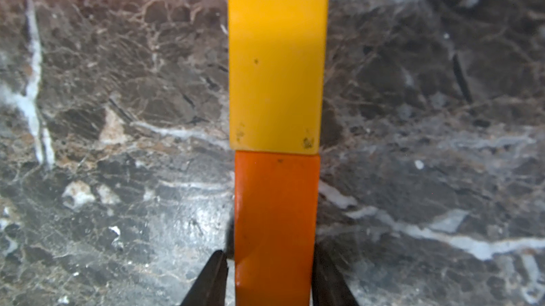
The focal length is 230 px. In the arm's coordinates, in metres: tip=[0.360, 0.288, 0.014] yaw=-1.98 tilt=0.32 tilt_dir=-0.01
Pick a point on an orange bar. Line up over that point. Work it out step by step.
Orange bar: pixel (276, 219)
Where the gripper would land: (268, 259)
Offset right in the picture ≈ 0.004 m
Offset up in the picture ≈ 0.024 m
Picture right, in the arm's axes = (cos(yaw), sin(yaw)) = (cos(-1.98), sin(-1.98)) = (-0.398, -0.917)
Picture up, in the arm's axes = (-sin(yaw), cos(yaw)) = (0.917, -0.398)
Move = offset right × picture right + offset up × picture up = 0.004 × (-0.398, -0.917) + 0.024 × (0.917, -0.398) = (0.020, -0.013) m
Goal = tip + move = (0.360, 0.288) + (0.020, -0.013) = (0.380, 0.275) m
Distance to move = √(0.020² + (-0.013)²) = 0.024 m
Lined up already (within 0.02 m)? 0.024 ≥ 0.02, so no
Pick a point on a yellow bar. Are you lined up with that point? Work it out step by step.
Yellow bar: pixel (278, 42)
Where the gripper would land: (268, 259)
Offset right in the picture ≈ 0.004 m
Offset up in the picture ≈ 0.078 m
Picture right, in the arm's axes = (cos(yaw), sin(yaw)) = (cos(-1.98), sin(-1.98)) = (-0.398, -0.917)
Picture up, in the arm's axes = (-sin(yaw), cos(yaw)) = (0.917, -0.398)
Move = offset right × picture right + offset up × picture up = 0.004 × (-0.398, -0.917) + 0.078 × (0.917, -0.398) = (0.070, -0.035) m
Goal = tip + move = (0.360, 0.288) + (0.070, -0.035) = (0.430, 0.253) m
Distance to move = √(0.070² + (-0.035)²) = 0.078 m
Lined up (within 0.02 m)? 0.078 ≥ 0.02, so no
